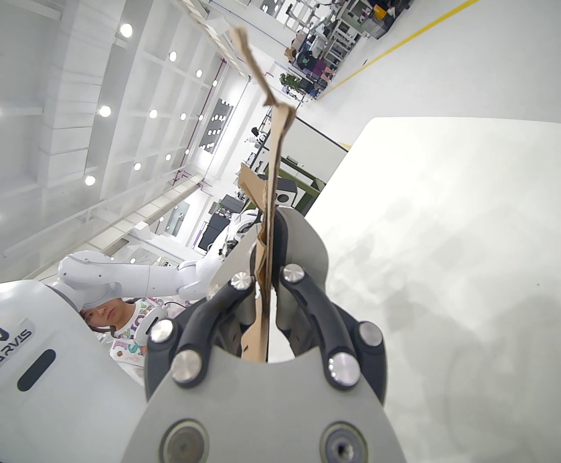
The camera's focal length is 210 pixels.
<question>Which has the larger depth value, the spot at (359, 353) or the spot at (488, 257)? Tell me briefly.</question>
<answer>That would be the spot at (488, 257).</answer>
<question>Which has the larger depth value, the spot at (99, 70) or the spot at (233, 101)? Tell me briefly.</question>
<answer>That would be the spot at (233, 101).</answer>
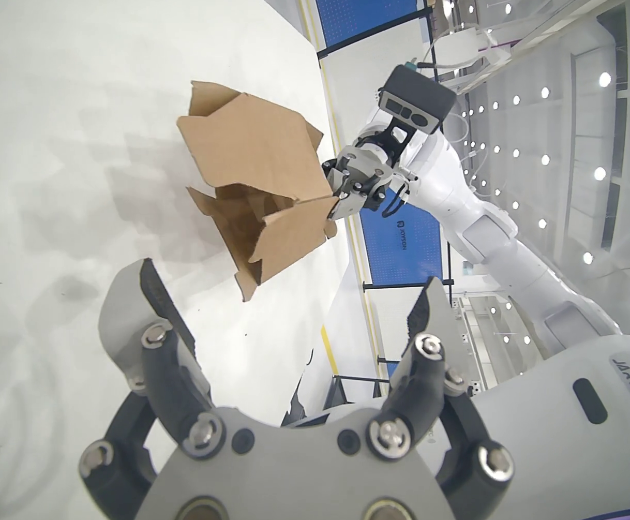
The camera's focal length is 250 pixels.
<question>Which has the larger depth value, the spot at (540, 42) or the spot at (518, 471)? Tell me briefly.</question>
<answer>That would be the spot at (540, 42).</answer>
<question>Which has the larger depth value, the spot at (336, 192) or the spot at (473, 137)? Tell me briefly.</question>
<answer>That would be the spot at (473, 137).</answer>
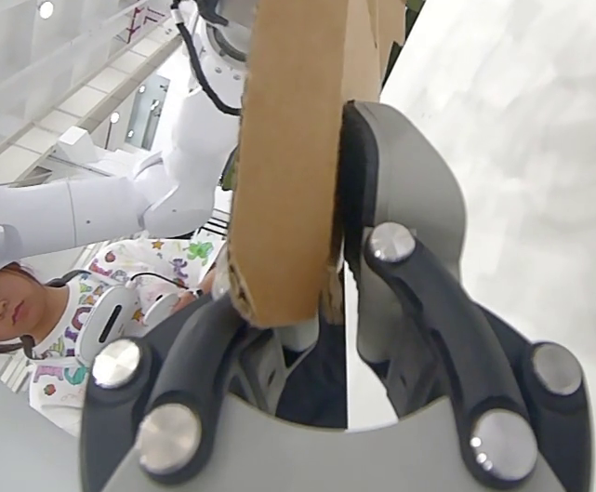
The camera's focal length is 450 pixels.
<question>Which has the larger depth value, the spot at (0, 303) or the spot at (266, 59)? Tell me briefly.</question>
<answer>That would be the spot at (0, 303).</answer>
<question>Which has the larger depth value, the spot at (106, 22) or the spot at (147, 345)? Tell me briefly.</question>
<answer>That would be the spot at (106, 22).</answer>
